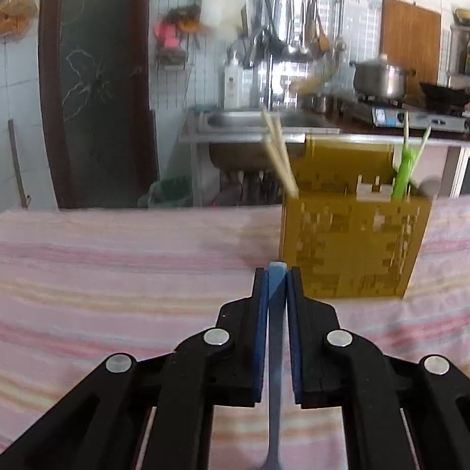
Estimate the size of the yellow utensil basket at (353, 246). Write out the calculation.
Real size ≈ 17.4 cm
Edge pixels: (349, 297), (362, 145)
Size in the image = √((362 - 349)² + (297 - 145)²) = 153 px
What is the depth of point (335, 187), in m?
0.365
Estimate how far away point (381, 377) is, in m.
0.060
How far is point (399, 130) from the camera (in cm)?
119.3
